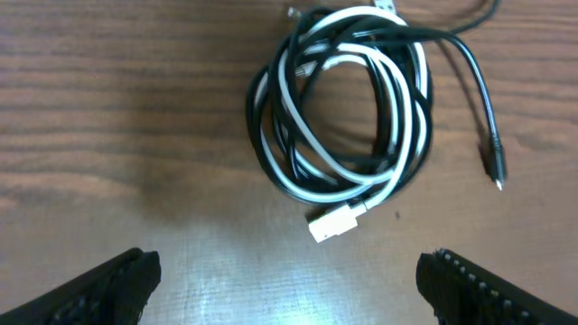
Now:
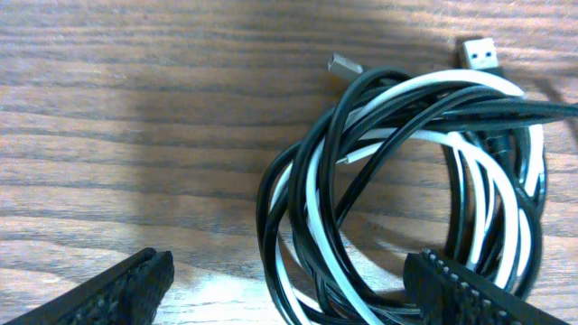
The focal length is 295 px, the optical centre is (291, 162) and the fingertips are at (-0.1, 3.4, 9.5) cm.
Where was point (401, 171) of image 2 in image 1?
[341, 91]
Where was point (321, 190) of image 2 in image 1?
[288, 81]
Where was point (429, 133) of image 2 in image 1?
[349, 44]
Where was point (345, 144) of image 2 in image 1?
[300, 55]
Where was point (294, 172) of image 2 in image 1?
[270, 74]
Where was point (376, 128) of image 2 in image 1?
[318, 48]
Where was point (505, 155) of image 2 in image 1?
[404, 67]
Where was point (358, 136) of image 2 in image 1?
[307, 49]
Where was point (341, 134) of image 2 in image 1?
[297, 47]
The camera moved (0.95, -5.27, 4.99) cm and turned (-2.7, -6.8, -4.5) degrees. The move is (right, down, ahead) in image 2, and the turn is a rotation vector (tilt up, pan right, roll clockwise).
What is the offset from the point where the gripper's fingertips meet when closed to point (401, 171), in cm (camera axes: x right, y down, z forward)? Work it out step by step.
Same point in image 1: (341, 91)
Lens distortion: small
Without the rotation = (341, 91) rotated by (2.7, 6.8, 4.5) degrees = (385, 80)
Shift in y = 80 - 171 = -91 px
Pixels from centre = 80 - 162 = -82 px
Depth = (focal length · move down - pixels from centre · move ahead) / shift = (295 · (-5.27) - (-82) · 4.99) / (-91) = (-1554.65 - (-409.18)) / (-91) = -1145.47 / (-91) = 12.6 cm
Right of the camera = (x - centre x) · depth / focal length = (401 - 291) · 12.6 / 295 = 4.7 cm
Down from the camera = (y - centre y) · depth / focal length = (171 - 162) · 12.6 / 295 = 0.4 cm
From the fingertips = (right, down, depth) - fingertips = (4.7, 0.4, 12.6) - (-0.1, 3.4, 9.5) = (4.8, -3.0, 3.1) cm
Is that point where the fingertips would close? no
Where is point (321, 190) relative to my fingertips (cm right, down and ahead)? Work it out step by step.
Same point in image 1: (288, 81)
Lens distortion: small
Without the rotation = (288, 81) rotated by (2.7, 6.8, 4.5) degrees = (330, 67)
Shift in y = 67 - 190 = -123 px
Pixels from centre = 67 - 162 = -95 px
Depth = (focal length · move down - pixels from centre · move ahead) / shift = (295 · (-5.27) - (-95) · 4.99) / (-123) = (-1554.65 - (-474.05)) / (-123) = -1080.6 / (-123) = 8.8 cm
Right of the camera = (x - centre x) · depth / focal length = (321 - 291) · 8.8 / 295 = 0.9 cm
Down from the camera = (y - centre y) · depth / focal length = (190 - 162) · 8.8 / 295 = 0.8 cm
From the fingertips = (right, down, depth) - fingertips = (0.9, 0.8, 8.8) - (-0.1, 3.4, 9.5) = (1.0, -2.6, -0.7) cm
Is that point where the fingertips would close? no
